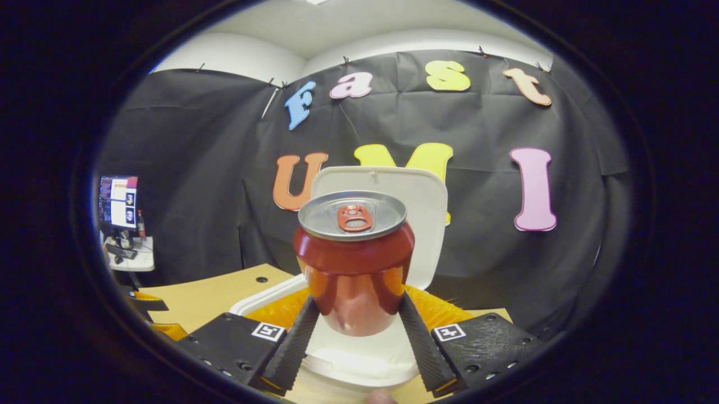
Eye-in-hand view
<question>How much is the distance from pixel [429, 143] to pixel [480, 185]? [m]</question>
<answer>0.226</answer>
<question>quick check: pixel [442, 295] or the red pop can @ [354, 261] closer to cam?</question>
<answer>red pop can @ [354, 261]</answer>
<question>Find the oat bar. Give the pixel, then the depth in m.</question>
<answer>Oat bar not found.</answer>
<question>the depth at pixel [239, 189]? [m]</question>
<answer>0.894</answer>
